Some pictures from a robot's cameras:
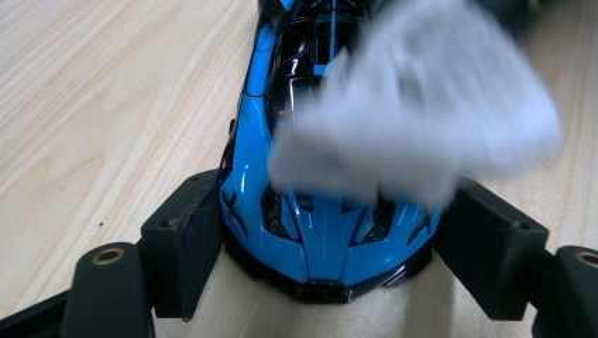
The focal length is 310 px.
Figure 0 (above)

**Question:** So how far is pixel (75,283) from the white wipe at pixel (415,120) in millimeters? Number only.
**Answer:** 66

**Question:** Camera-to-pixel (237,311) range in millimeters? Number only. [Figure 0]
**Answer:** 97

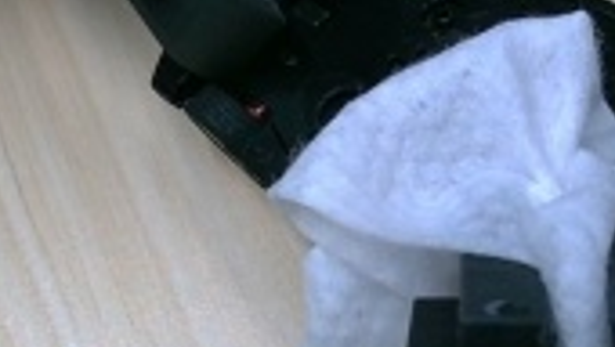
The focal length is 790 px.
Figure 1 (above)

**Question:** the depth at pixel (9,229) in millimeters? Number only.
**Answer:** 181

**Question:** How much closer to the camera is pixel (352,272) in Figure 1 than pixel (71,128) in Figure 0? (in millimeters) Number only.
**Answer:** 40

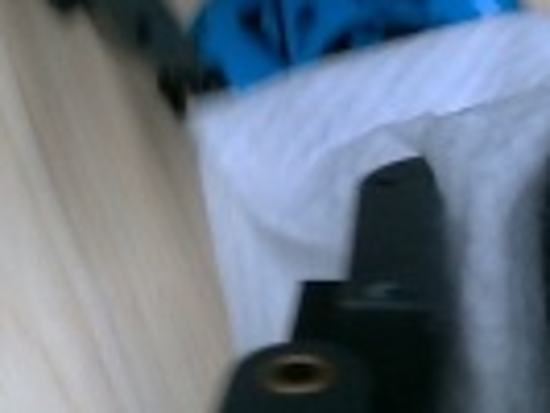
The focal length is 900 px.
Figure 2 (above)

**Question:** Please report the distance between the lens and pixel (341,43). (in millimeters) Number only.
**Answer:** 169

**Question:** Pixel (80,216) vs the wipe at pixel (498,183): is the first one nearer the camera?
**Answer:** No.

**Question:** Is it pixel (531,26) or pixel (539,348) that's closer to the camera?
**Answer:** pixel (539,348)

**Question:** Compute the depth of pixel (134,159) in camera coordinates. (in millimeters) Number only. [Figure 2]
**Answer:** 181

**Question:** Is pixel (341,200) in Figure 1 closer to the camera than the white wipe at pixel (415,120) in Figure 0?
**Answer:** No.

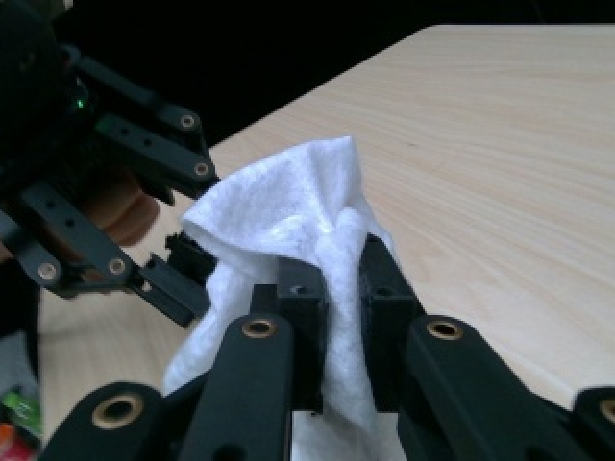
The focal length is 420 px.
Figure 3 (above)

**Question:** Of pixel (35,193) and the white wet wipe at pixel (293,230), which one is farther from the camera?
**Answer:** pixel (35,193)

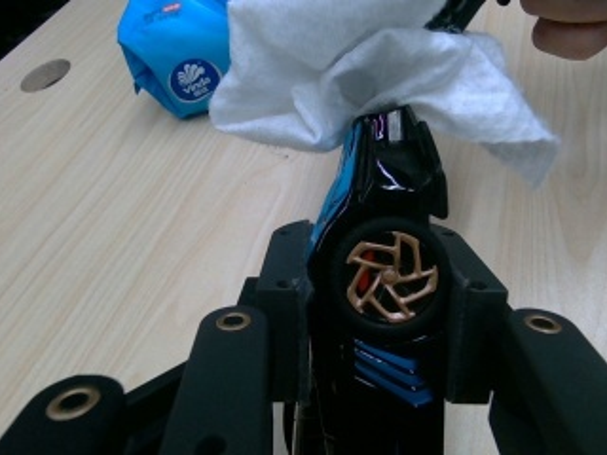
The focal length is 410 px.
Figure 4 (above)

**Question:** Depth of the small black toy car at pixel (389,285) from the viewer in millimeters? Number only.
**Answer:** 81

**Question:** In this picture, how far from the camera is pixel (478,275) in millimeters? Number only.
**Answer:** 75

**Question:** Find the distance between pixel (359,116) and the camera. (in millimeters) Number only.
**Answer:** 88

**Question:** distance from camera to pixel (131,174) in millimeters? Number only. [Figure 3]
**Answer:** 190

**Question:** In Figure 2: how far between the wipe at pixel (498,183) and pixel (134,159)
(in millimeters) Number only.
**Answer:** 102

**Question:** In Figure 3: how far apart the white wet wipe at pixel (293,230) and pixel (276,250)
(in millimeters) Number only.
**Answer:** 6

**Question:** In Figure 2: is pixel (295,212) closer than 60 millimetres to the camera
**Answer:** No.

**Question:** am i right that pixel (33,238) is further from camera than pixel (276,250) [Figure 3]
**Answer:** Yes.

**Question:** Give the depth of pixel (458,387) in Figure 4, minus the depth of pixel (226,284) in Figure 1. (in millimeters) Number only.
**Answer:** -87

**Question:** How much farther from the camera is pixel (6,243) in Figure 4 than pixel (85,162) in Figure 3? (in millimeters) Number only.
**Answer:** 116

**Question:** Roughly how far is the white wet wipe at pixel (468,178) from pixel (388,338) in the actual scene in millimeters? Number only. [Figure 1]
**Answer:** 22

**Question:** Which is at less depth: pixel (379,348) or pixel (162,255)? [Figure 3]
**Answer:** pixel (379,348)

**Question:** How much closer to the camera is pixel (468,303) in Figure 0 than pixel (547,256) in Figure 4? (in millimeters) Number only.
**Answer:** 92

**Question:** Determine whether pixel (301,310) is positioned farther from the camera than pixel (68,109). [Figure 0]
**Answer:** No.

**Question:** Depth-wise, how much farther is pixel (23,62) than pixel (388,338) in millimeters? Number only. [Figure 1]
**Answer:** 121

